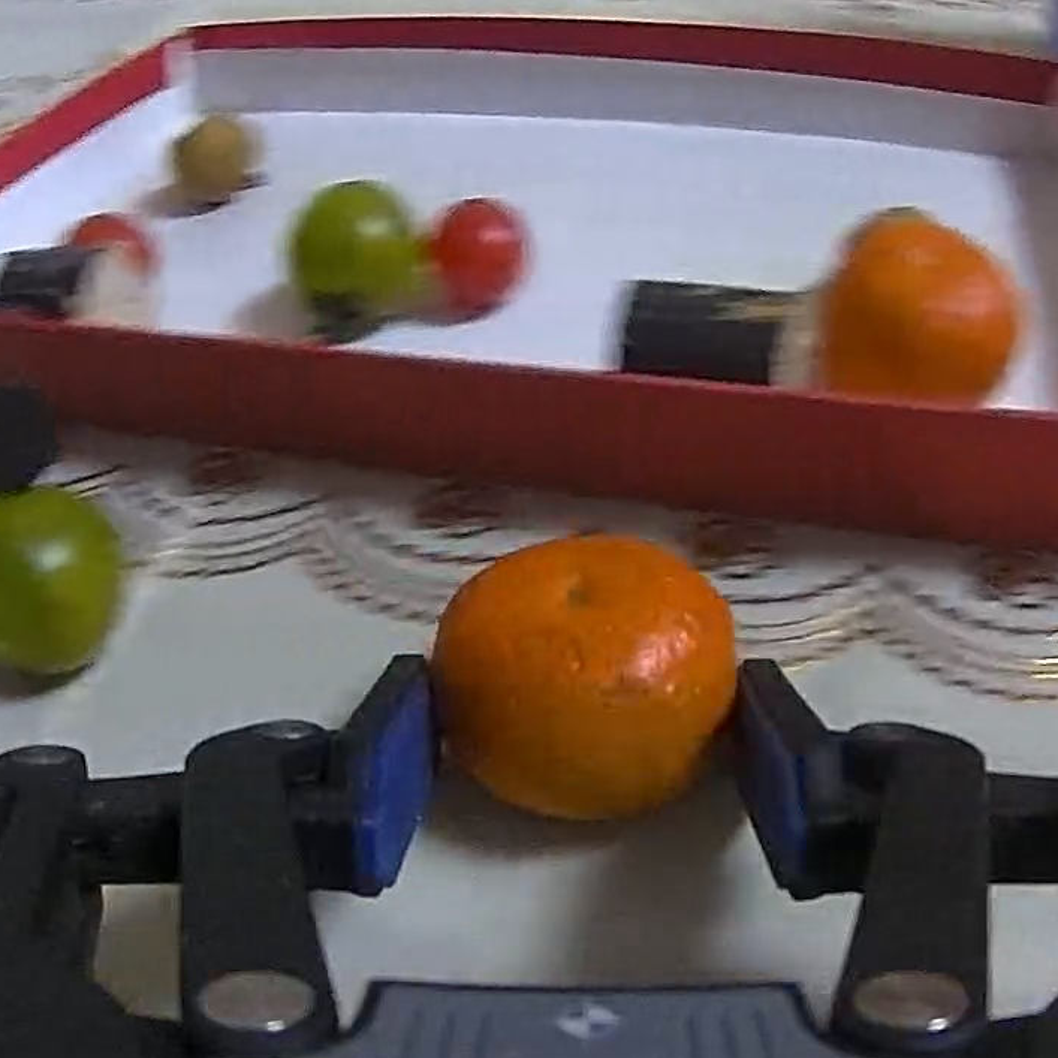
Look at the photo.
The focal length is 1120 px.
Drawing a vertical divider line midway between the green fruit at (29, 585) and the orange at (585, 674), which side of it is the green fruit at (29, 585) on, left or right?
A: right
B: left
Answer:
B
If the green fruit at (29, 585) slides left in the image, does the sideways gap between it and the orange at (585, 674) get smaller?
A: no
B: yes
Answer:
A
